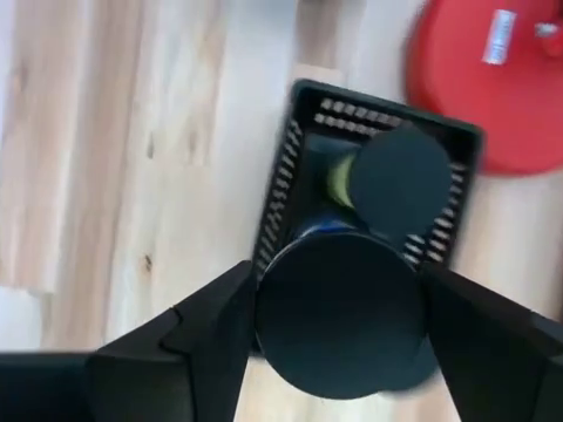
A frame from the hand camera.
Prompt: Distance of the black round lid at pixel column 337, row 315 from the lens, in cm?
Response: roughly 9.6 centimeters

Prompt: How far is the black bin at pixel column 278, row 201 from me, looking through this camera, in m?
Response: roughly 0.230 meters

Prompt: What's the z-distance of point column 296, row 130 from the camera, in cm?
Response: roughly 22.7 centimeters

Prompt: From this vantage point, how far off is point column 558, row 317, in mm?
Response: roughly 268 millimeters

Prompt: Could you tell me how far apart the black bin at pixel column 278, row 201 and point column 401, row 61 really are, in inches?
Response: roughly 5.1 inches

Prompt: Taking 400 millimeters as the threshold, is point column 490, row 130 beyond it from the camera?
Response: no

